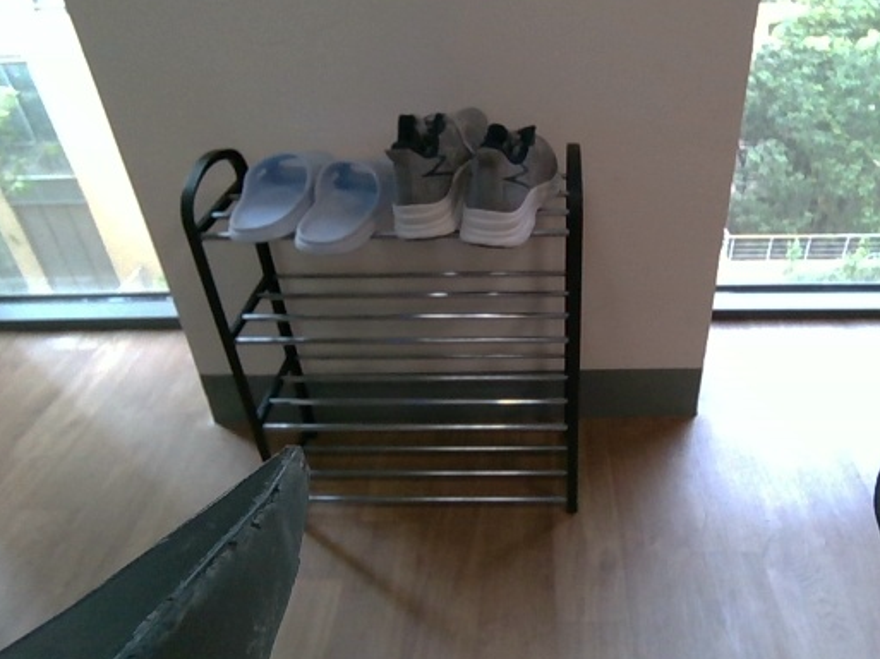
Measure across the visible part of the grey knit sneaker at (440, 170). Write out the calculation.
Actual size ≈ 14.8 cm
Edge pixels: (434, 114), (447, 233)
Apparent size = sqrt((447 - 434)^2 + (233 - 114)^2) = 120 px
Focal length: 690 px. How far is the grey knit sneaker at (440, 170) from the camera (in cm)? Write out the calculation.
Depth = focal length * actual size / apparent size = 690 * 14.8 / 120 = 85.1 cm
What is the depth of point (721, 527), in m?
1.046
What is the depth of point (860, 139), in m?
1.345
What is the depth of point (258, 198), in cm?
84.1
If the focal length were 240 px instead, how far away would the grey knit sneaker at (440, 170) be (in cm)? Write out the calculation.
Depth = focal length * actual size / apparent size = 240 * 14.8 / 120 = 29.6 cm
